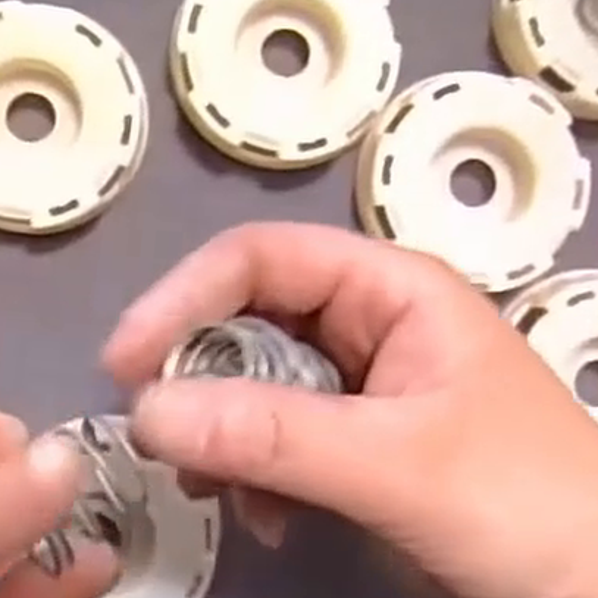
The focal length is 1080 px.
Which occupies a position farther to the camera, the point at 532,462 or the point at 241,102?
the point at 241,102

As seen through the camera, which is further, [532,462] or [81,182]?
[81,182]

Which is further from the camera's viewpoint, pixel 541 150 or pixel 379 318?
pixel 541 150

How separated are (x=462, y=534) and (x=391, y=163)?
0.14 meters

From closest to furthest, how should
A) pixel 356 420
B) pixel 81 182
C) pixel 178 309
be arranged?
1. pixel 356 420
2. pixel 178 309
3. pixel 81 182

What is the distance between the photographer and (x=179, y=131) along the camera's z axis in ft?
1.08

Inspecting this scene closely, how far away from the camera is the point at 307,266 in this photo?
8.74 inches

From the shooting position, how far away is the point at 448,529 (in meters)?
0.20

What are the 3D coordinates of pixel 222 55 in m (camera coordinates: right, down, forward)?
(-0.022, -0.072, 0.311)

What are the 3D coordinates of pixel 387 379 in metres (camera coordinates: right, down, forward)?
(0.017, 0.016, 0.217)

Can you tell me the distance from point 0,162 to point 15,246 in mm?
29

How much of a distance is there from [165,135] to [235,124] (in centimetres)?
2.9

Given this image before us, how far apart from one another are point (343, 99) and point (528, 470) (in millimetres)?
142

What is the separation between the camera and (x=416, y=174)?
321 mm

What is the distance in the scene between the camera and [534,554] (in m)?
0.21

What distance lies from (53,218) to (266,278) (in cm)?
10.7

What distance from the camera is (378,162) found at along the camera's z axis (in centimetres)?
31.7

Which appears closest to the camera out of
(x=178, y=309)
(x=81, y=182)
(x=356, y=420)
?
(x=356, y=420)

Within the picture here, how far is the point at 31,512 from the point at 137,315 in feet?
0.17

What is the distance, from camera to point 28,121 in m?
0.32

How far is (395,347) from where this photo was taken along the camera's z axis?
21.8 cm

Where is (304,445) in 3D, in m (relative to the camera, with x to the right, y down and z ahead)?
(0.001, 0.026, 0.197)

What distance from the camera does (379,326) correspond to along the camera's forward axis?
22.1 centimetres
